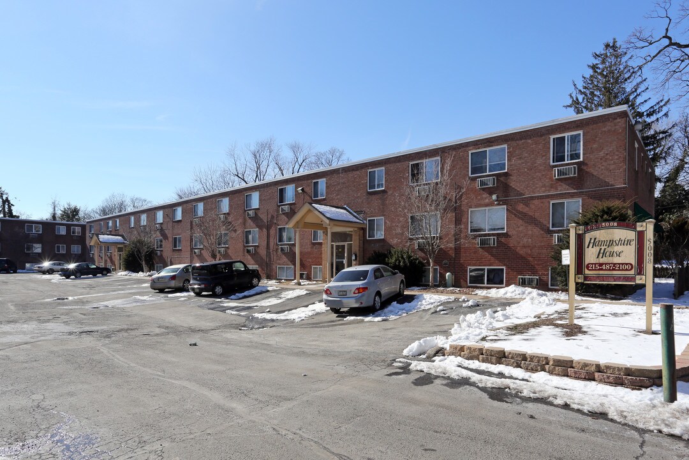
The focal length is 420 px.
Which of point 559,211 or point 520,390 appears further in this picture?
point 559,211

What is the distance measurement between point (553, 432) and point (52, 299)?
23.2 m

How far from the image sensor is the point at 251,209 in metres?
31.0

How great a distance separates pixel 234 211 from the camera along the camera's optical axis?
32500 millimetres

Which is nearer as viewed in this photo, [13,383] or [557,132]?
[13,383]

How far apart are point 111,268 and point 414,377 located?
173ft

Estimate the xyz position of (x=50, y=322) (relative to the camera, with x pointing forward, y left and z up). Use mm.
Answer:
(13086, 9087, -2865)

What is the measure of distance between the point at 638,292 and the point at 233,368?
16.2m

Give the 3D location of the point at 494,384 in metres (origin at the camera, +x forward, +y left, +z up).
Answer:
(5.76, -2.04, -2.09)

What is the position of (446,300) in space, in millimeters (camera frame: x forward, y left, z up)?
(14461, -3492, -2404)

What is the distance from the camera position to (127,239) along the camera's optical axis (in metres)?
47.1

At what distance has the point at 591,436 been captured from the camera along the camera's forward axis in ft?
13.6

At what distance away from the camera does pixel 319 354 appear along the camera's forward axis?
26.9 ft

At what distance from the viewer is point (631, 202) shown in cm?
1627

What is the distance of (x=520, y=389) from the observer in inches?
217

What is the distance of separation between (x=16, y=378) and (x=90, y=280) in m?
33.9

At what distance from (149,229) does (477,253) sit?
115ft

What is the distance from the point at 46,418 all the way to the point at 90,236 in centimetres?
6204

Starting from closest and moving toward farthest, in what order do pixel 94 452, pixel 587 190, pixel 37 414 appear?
pixel 94 452
pixel 37 414
pixel 587 190

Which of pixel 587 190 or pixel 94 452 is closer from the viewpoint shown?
pixel 94 452

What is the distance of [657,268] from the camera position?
23.5 m

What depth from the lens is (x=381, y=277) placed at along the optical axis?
14.8m

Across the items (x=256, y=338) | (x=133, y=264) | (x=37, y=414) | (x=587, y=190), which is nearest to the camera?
(x=37, y=414)
